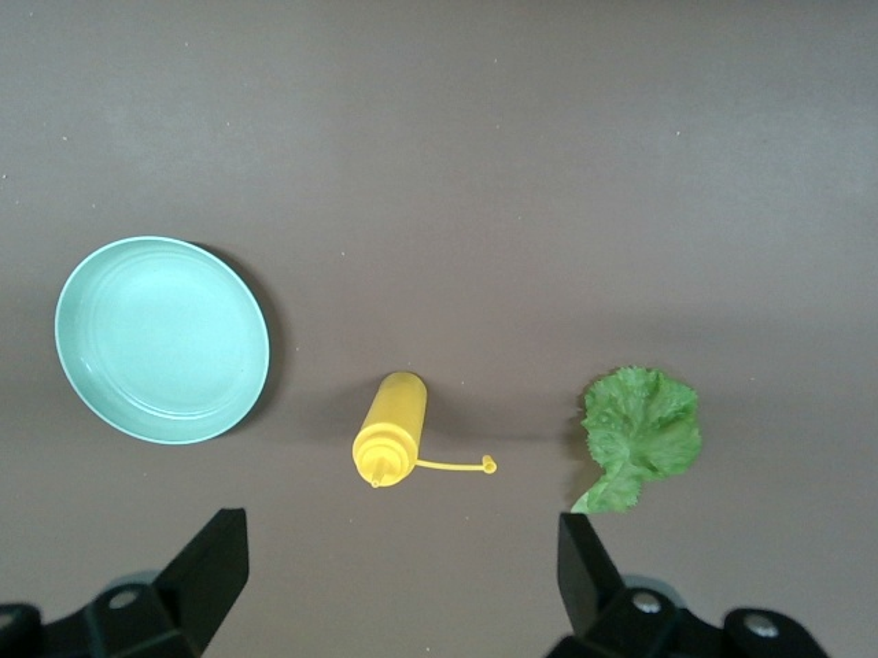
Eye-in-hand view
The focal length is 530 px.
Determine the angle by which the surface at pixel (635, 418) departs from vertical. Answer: Approximately 83°.
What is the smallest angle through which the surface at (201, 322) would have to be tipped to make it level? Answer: Approximately 1°.
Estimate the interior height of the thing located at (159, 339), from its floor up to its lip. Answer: Approximately 1.8 centimeters.
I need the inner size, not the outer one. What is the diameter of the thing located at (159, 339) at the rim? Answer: Approximately 18.4 centimeters.
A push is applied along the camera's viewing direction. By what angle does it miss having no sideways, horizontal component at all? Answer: Approximately 13°.
